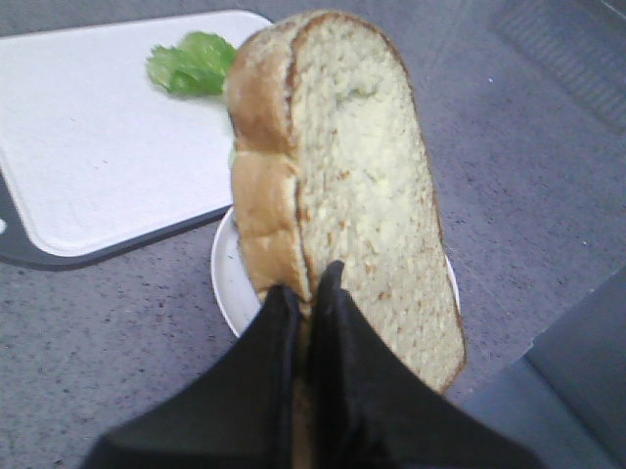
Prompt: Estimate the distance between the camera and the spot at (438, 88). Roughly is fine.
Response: ~56cm

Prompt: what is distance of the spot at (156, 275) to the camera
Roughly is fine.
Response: ~33cm

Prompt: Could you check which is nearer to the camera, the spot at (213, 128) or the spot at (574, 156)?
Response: the spot at (213, 128)

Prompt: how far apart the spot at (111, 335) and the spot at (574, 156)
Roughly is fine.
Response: ~51cm

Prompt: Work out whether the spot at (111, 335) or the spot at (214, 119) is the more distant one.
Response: the spot at (214, 119)

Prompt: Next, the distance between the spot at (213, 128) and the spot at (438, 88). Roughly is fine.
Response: ~28cm

